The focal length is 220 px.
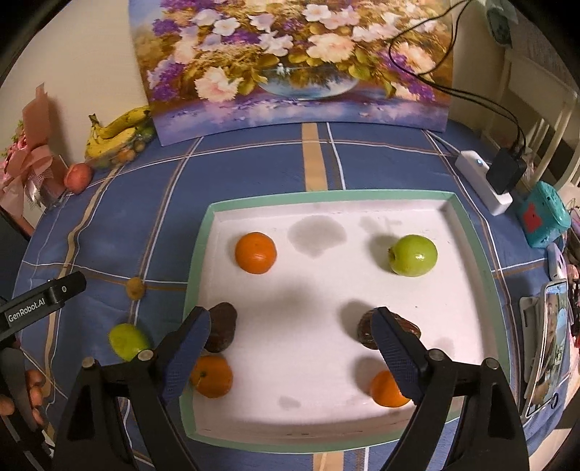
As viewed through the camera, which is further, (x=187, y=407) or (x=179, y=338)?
(x=187, y=407)

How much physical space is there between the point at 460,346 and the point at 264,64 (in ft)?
1.513

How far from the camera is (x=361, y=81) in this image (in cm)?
28.3

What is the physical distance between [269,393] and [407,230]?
21.4cm

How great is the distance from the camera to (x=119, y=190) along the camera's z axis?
31.6cm

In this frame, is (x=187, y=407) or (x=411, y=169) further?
(x=411, y=169)

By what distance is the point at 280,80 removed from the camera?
0.292m

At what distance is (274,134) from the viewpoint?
334 mm

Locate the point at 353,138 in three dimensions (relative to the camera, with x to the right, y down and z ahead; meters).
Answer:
(0.102, -0.175, 0.312)

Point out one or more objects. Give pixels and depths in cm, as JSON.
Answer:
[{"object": "tray", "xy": [200, 253], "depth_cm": 20.5}]

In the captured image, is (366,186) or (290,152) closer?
(366,186)

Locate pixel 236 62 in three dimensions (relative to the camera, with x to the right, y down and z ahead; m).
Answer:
(-0.086, -0.309, 0.264)

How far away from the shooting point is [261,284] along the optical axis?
0.674 feet

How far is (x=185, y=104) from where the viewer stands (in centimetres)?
31.4

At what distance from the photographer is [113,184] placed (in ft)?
1.096

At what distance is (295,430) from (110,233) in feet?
1.170

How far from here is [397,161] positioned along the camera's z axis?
10.95 inches

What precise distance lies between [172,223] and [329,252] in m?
0.198
